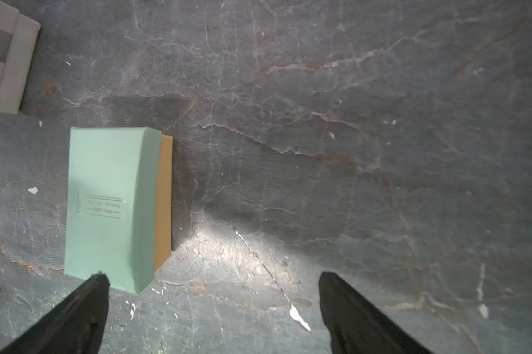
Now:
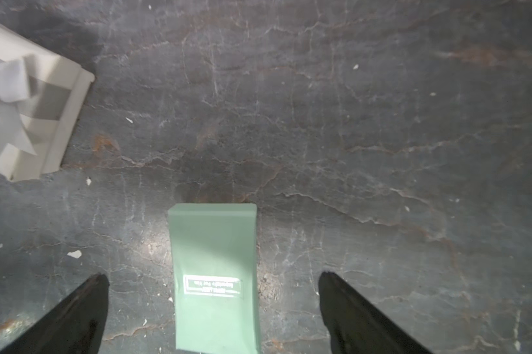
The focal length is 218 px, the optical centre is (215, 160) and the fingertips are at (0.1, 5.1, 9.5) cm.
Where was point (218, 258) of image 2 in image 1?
[109, 176]
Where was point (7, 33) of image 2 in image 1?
out of view
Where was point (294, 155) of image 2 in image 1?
[209, 83]
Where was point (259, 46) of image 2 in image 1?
out of view
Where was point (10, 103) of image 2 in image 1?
out of view
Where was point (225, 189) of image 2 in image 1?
[147, 123]
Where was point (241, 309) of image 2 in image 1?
[124, 231]
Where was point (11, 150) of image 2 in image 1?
out of view
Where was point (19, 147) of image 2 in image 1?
out of view
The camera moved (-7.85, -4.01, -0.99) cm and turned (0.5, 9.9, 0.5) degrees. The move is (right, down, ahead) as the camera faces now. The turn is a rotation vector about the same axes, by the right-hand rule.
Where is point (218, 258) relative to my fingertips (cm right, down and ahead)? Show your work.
Same point in image 1: (109, 176)
Lens distortion: small
Corrected for the turn = (109, 176) rotated by (-0.5, -9.9, -0.5) degrees = (58, 181)
Disparity in x = 58 − 218 = -160 px
Pixels from centre = 58 − 215 = -157 px
Depth = (focal length × move right − pixels from centre × move ahead) / disparity = (218 × (-7.85) − (-157) × (-0.99)) / (-160) = (-1711.3 − 155.43) / (-160) = -1866.73 / (-160) = 11.7 cm
Right of the camera ≈ 0.2 cm
Down from the camera ≈ 4.9 cm
From the fingertips = (right, down, depth) − fingertips = (0.2, 4.9, 11.7) − (0.1, 5.1, 9.5) = (0.1, -0.2, 2.2) cm
Would the fingertips close on that exact spot? no
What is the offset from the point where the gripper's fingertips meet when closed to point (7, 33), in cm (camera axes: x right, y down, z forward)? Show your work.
Same point in image 1: out of view, so can't triangulate
Depth ≈ 12.0 cm
Right of the camera ≈ -11.5 cm
Down from the camera ≈ -6.5 cm
From the fingertips = (right, down, depth) − fingertips = (-11.5, -6.5, 12.0) − (0.1, 5.1, 9.5) = (-11.6, -11.6, 2.5) cm
Would the fingertips close on that exact spot? no
